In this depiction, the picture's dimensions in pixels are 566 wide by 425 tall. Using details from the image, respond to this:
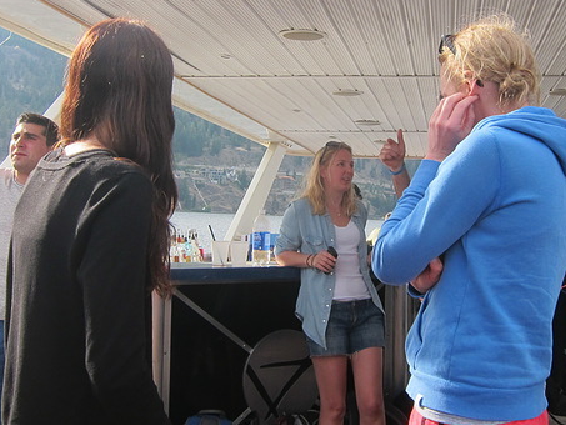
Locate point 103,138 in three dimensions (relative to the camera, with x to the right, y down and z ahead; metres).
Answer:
(-0.36, -0.15, 1.48)

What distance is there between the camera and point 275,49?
435 centimetres

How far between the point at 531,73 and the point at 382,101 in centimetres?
444

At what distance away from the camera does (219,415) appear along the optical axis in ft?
12.5

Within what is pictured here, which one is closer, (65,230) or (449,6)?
(65,230)

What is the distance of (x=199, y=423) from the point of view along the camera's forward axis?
142 inches

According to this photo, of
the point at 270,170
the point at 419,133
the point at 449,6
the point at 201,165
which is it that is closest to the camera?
the point at 449,6

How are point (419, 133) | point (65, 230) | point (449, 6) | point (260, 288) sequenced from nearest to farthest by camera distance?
point (65, 230) → point (449, 6) → point (260, 288) → point (419, 133)

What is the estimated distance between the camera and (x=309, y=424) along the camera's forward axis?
3.99 meters

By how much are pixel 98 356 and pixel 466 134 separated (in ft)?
3.01

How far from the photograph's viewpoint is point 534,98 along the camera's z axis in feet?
5.48

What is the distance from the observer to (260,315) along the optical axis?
4.60 meters

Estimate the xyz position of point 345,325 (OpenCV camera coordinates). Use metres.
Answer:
(0.31, 0.56, 3.69)

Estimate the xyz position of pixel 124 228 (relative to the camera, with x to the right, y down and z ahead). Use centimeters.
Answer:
(-28, 3, 133)

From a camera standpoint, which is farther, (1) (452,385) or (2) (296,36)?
(2) (296,36)

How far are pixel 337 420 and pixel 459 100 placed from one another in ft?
7.94

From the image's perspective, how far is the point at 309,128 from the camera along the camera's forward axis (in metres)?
7.71

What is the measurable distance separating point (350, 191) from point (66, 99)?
254 centimetres

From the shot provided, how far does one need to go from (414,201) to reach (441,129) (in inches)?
6.9

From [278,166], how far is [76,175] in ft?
27.2

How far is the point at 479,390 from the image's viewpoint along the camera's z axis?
4.85ft

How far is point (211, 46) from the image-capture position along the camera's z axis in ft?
14.3

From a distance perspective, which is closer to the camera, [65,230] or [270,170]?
[65,230]
